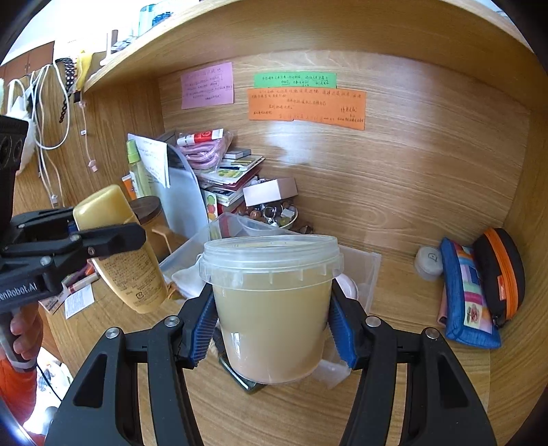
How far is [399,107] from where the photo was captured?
0.236m

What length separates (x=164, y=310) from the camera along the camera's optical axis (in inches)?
10.93

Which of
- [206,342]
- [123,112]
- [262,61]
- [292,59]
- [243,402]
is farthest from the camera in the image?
[123,112]

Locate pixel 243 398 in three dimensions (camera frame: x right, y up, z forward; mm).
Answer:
(-30, -191, 180)

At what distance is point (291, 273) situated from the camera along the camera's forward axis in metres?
0.071

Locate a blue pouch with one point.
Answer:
[465, 295]

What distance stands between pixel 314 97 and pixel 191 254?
1.027ft

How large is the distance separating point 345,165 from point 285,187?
0.110 meters

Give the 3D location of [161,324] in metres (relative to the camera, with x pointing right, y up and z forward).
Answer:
(-0.044, -0.039, 0.071)

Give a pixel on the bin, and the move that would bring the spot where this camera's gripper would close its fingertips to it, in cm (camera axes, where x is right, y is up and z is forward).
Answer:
(363, 264), offset (12.5, -1.3, 13.6)

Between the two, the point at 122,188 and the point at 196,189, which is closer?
the point at 196,189

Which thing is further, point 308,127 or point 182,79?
point 182,79

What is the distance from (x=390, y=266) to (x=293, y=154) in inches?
10.58

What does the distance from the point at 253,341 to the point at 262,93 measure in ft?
1.229

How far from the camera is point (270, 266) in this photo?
0.071m

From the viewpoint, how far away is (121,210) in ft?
0.372

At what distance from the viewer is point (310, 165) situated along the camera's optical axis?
0.363m

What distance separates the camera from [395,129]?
258 mm

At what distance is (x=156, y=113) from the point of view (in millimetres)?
419
